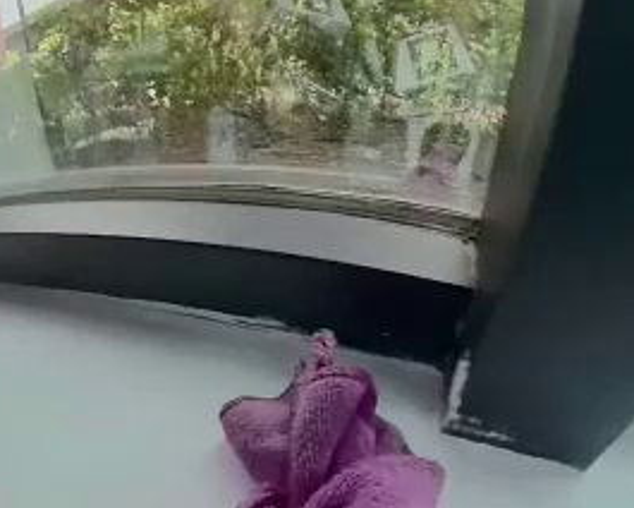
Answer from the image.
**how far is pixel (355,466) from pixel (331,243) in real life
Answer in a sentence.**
Measured in 3D, the distance from pixel (331,243) to pixel (355,466) is 0.126 m.

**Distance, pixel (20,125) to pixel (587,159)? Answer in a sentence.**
In the real scene, pixel (20,125) and pixel (587,159) are separated by 0.466 m, point to point.

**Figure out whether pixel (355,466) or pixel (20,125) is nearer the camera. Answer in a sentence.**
Between pixel (20,125) and pixel (355,466), the lens is nearest to pixel (355,466).

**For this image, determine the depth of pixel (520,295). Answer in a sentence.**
Pixel (520,295) lies at roughly 0.109 m from the camera.

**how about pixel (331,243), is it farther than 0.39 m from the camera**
No

